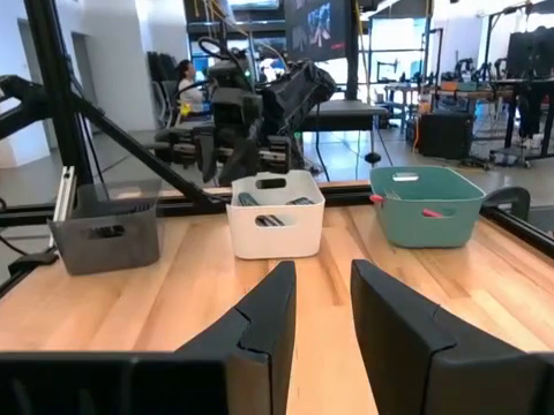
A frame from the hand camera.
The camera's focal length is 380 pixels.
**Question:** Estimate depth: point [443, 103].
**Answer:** Approx. 491.4 cm.

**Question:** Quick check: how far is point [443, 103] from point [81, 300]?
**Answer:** Approx. 531.6 cm.

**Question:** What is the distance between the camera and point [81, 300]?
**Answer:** Approx. 45.8 cm.

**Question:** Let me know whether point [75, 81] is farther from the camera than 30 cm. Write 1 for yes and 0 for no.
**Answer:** 1

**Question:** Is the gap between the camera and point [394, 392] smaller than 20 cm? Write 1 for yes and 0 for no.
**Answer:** 1

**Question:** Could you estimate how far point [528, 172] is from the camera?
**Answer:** Approx. 384.9 cm.

